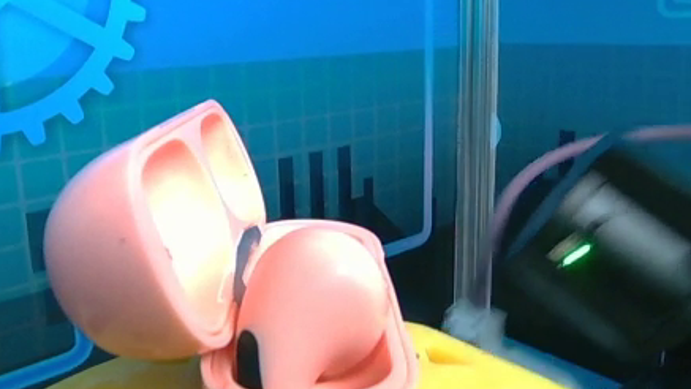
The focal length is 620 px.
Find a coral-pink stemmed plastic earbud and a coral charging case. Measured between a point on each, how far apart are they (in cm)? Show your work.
Coral-pink stemmed plastic earbud: pixel (310, 320), depth ≈ 6.7 cm
Coral charging case: pixel (166, 212), depth ≈ 7.0 cm
Difference in the image plane ≈ 2.0 cm
Depth difference = 7.0 - 6.7 = 0.3 cm
Straight-line distance = √(difference in the image plane² + depth difference²) = √(2.0² + 0.3²) = 2.0 cm
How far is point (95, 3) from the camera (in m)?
0.528
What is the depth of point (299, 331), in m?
0.066
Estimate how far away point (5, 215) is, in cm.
50.1
